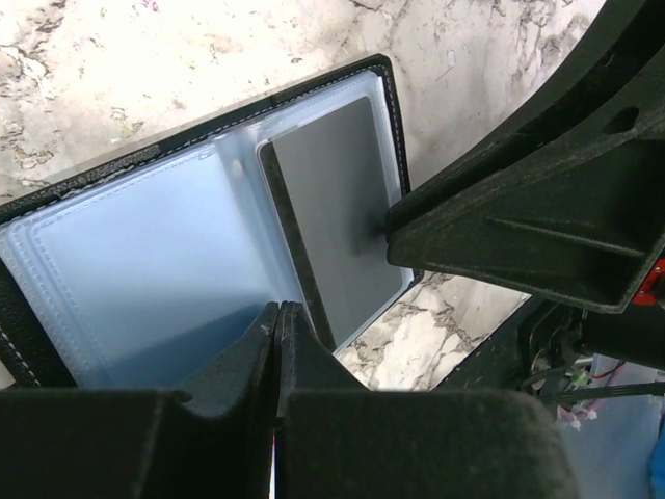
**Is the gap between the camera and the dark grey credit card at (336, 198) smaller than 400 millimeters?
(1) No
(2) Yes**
(2) Yes

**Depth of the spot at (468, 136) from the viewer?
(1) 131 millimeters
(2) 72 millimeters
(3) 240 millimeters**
(3) 240 millimeters

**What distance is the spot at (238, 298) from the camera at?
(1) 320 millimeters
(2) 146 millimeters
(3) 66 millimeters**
(2) 146 millimeters

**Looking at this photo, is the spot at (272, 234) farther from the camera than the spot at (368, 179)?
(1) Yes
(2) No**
(2) No

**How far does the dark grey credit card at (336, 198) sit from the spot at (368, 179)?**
19 millimeters.

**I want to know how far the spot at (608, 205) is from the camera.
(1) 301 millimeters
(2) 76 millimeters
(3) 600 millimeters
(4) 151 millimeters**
(4) 151 millimeters

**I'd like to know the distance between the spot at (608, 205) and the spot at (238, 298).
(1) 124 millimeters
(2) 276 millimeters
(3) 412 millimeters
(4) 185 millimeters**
(1) 124 millimeters

